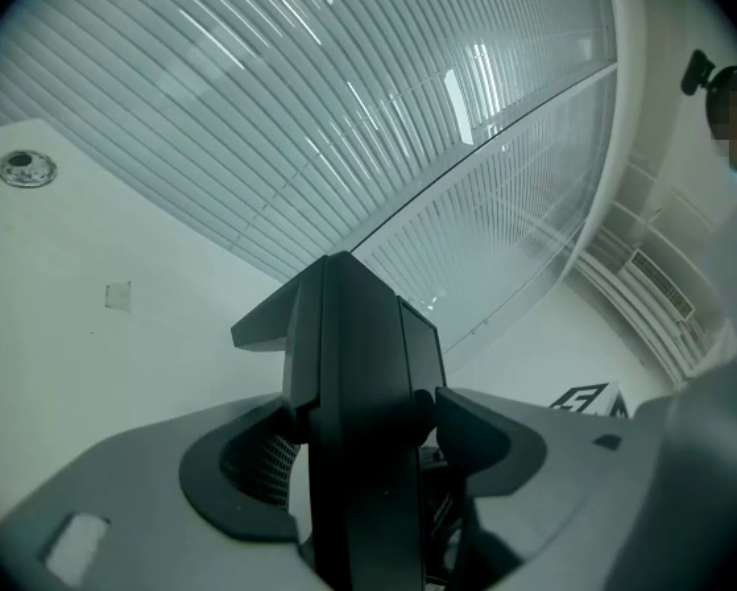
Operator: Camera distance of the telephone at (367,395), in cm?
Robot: 9.2 cm.
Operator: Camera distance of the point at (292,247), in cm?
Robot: 33.1 cm.
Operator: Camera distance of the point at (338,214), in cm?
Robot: 33.0 cm.
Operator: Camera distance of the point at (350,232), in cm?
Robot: 36.6 cm.
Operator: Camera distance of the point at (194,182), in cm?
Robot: 18.8 cm.
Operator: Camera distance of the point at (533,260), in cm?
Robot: 92.1 cm.
